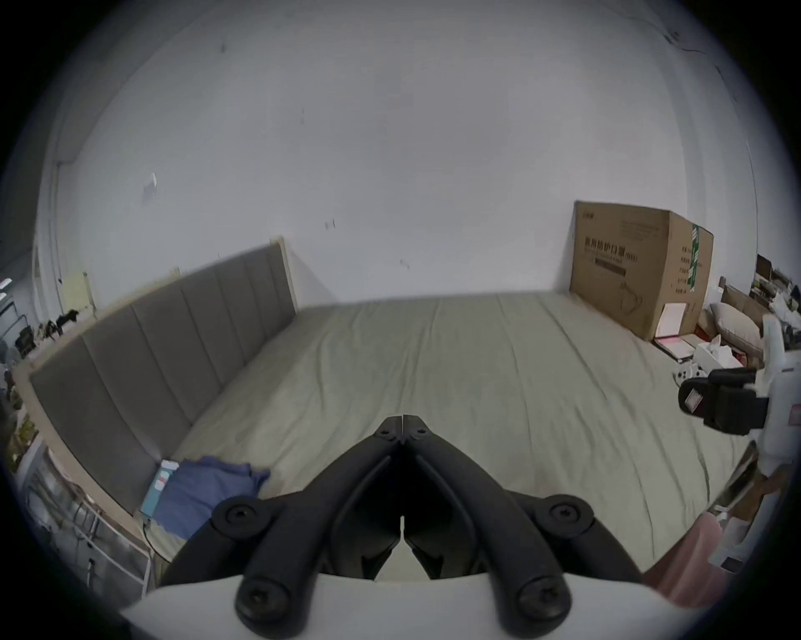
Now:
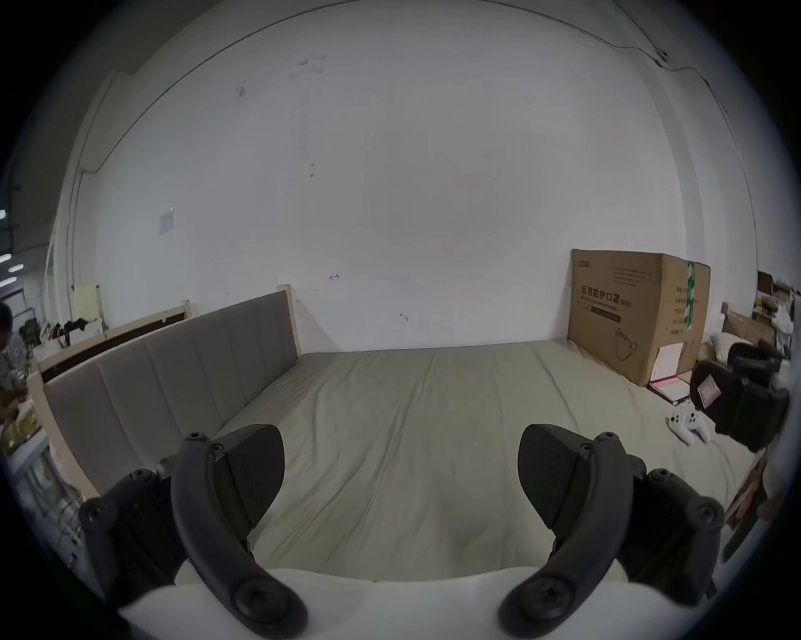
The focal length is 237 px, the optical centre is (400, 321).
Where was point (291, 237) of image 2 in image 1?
[283, 188]
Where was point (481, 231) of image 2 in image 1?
[484, 177]
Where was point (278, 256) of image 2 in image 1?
[270, 209]
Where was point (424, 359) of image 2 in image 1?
[428, 307]
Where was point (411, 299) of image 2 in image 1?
[412, 246]
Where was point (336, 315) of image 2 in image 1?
[333, 266]
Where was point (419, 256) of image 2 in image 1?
[419, 202]
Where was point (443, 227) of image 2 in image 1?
[444, 172]
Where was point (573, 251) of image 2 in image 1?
[577, 203]
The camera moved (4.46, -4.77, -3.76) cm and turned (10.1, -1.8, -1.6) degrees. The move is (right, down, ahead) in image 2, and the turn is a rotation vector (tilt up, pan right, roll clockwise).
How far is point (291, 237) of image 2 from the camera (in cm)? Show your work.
Same point in image 1: (283, 188)
Lens distortion: too large to triangulate
Depth ≈ 110.0 cm
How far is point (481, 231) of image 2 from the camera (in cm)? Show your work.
Same point in image 1: (484, 177)
Lens distortion: too large to triangulate
Depth ≈ 104.3 cm
